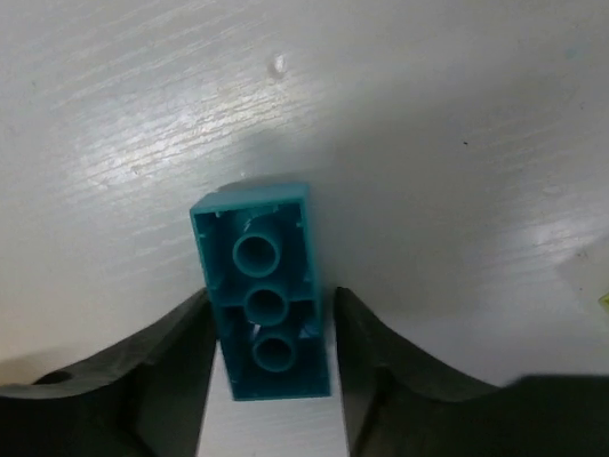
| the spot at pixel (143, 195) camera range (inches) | 5.7 |
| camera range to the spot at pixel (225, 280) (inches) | 5.1 |
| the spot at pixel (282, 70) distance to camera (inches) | 5.1 |
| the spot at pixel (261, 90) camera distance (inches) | 5.2 |
